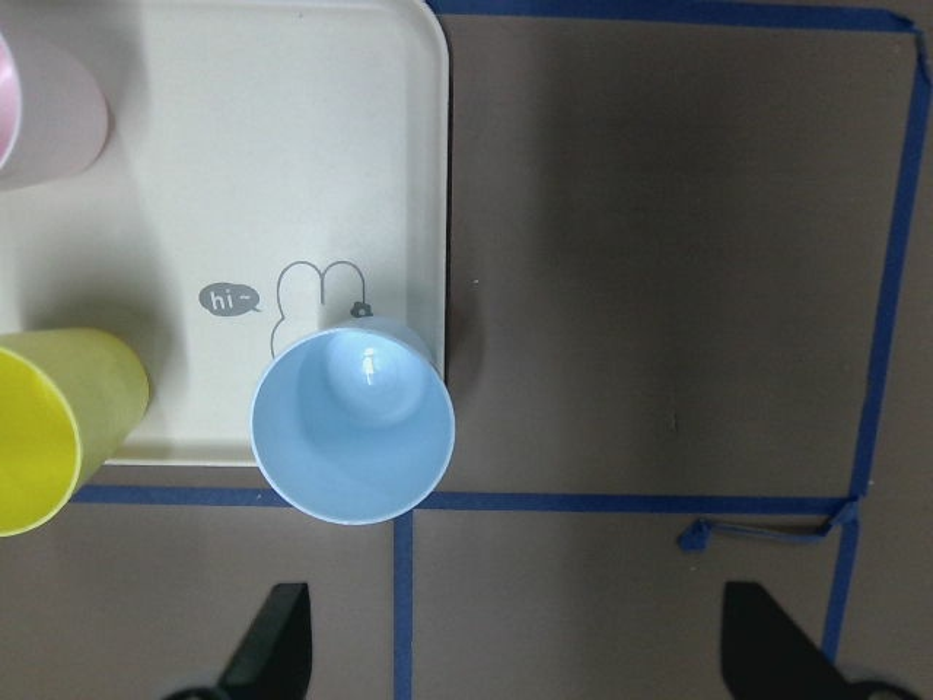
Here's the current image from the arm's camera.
<question>On which side, left or right, of the fingers is the IKEA cup at pixel (352, 404)?</question>
<answer>left</answer>
<question>Report the IKEA cup at pixel (352, 404)'s offset above or below the gripper's aim line in the end effector's frame. In m, please.</question>
<answer>0.012 meters up</answer>
<question>How much more must the gripper move forward for its fingers to be level with the IKEA cup at pixel (352, 404) in m?</question>
<answer>0.176 meters</answer>
